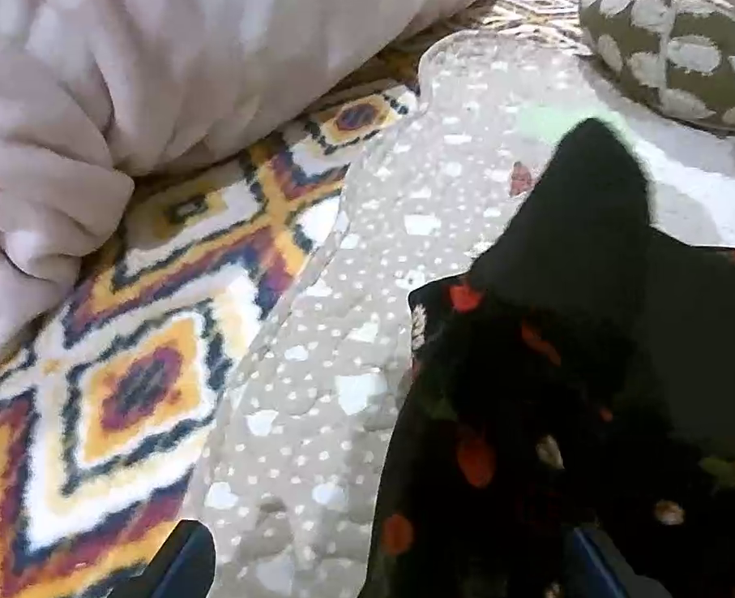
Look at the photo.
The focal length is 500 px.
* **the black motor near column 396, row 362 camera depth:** Not visible.
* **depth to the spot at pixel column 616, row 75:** 37 cm.
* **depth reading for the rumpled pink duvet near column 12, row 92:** 16 cm.
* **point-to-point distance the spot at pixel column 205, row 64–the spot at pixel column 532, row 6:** 60 cm.
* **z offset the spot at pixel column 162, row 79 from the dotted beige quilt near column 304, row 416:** 4 cm.
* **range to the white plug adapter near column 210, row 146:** Not in this picture.
